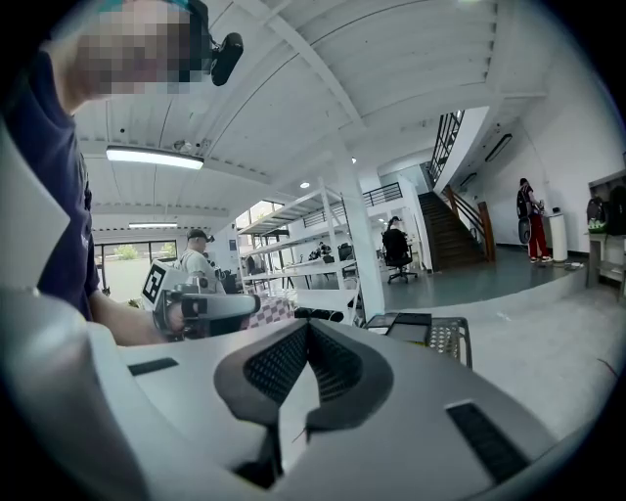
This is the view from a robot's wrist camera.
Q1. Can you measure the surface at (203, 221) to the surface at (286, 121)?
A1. Roughly 400.4 cm.

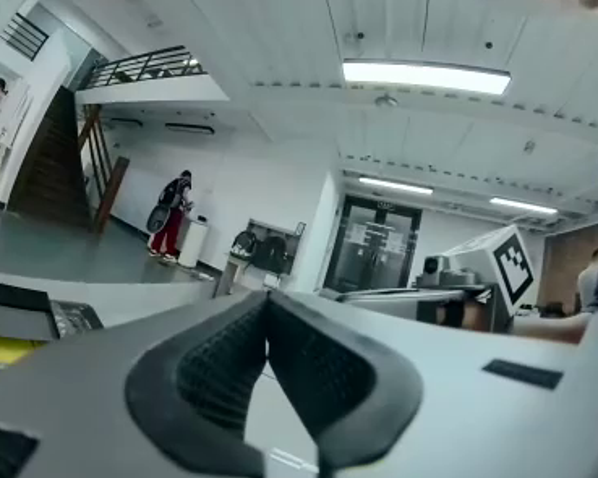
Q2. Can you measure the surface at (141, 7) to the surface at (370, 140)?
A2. Roughly 707.1 cm.

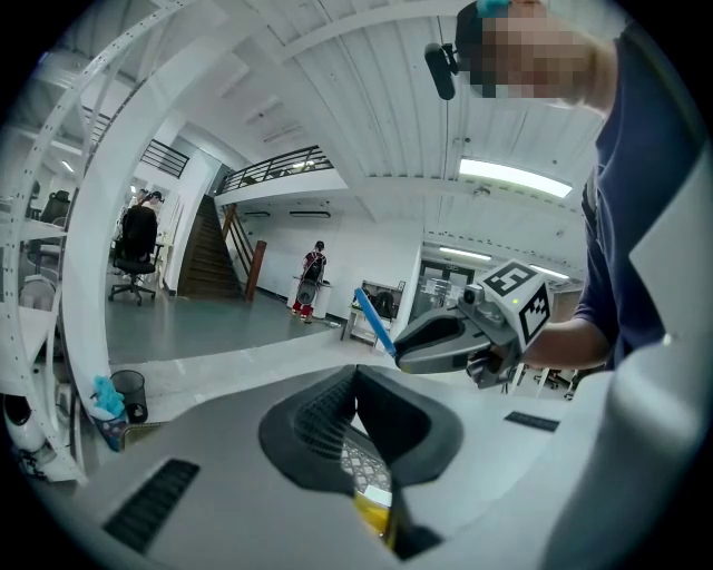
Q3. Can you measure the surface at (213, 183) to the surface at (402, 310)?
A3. Roughly 836.1 cm.

